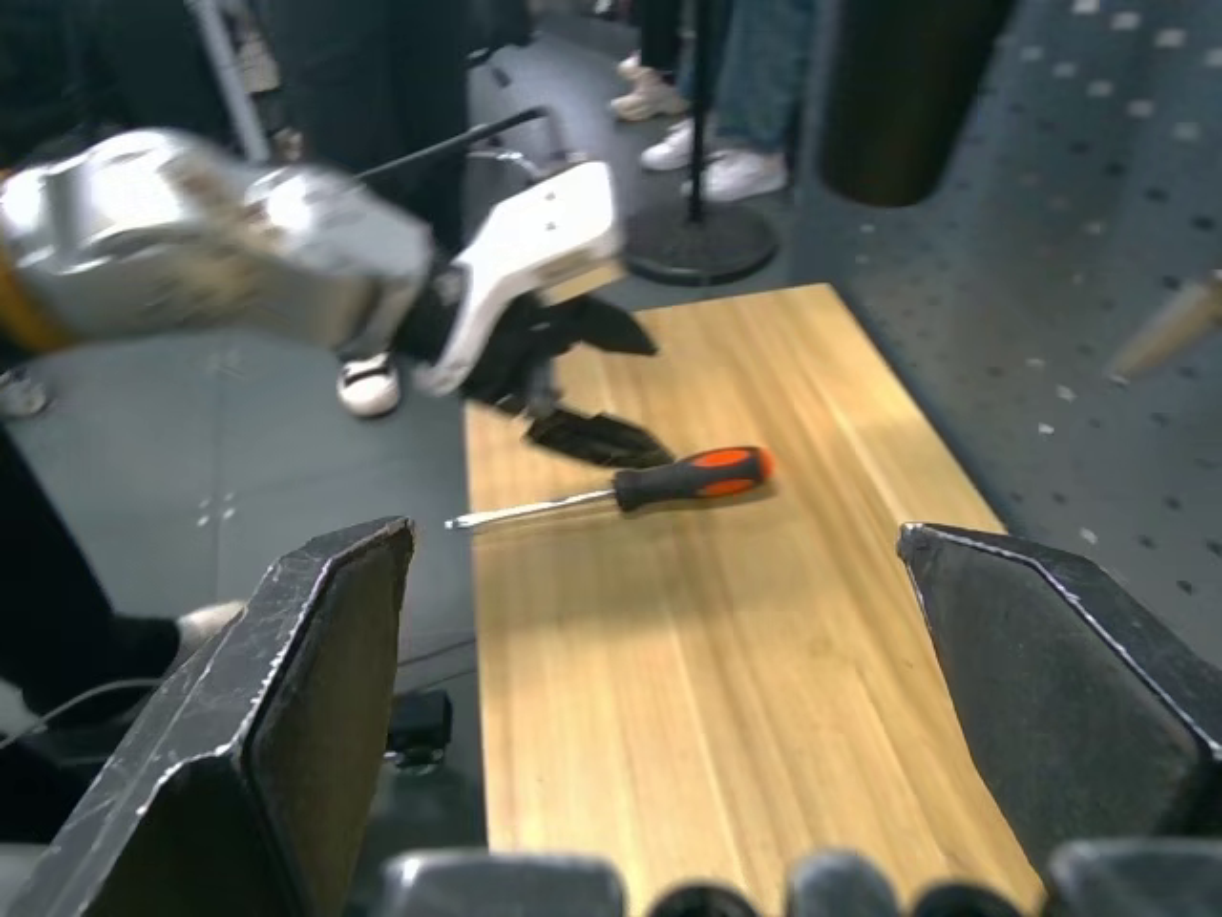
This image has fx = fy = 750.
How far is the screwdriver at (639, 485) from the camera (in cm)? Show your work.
Real size ≈ 17.7 cm
Endpoints: (459, 516), (772, 464)
Apparent size = sqrt((772 - 459)^2 + (516 - 464)^2) = 317 px
Depth = focal length * real size / apparent size = 750 * 17.7 / 317 = 41.9 cm
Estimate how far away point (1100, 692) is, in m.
0.07
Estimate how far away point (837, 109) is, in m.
0.33
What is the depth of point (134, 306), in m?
0.27
